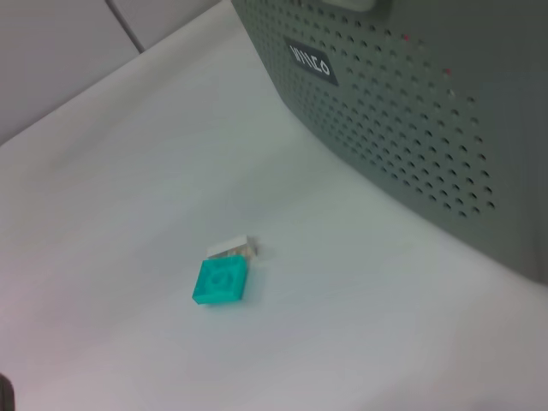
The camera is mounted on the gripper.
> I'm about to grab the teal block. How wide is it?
0.034 metres.
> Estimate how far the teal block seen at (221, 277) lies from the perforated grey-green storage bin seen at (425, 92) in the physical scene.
0.190 metres.
